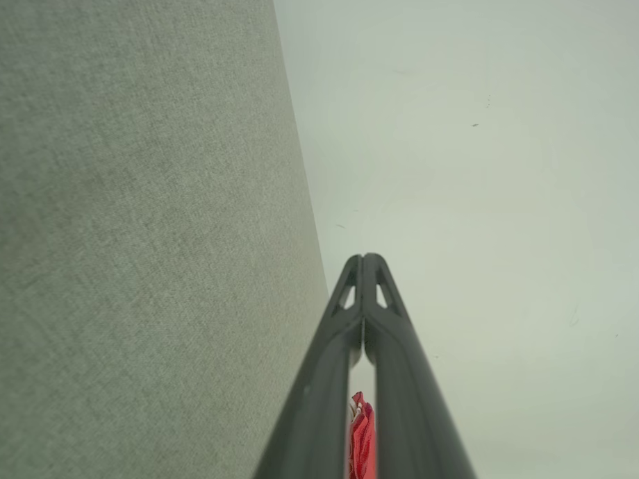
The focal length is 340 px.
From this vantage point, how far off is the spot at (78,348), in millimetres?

150 mm.

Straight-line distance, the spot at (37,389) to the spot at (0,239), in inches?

2.3 in.

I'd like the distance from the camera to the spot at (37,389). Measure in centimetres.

13.3 cm.

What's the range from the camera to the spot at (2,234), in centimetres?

12.6 cm.

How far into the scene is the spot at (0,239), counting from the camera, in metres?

0.125 m.

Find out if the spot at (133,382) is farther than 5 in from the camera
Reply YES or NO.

YES.

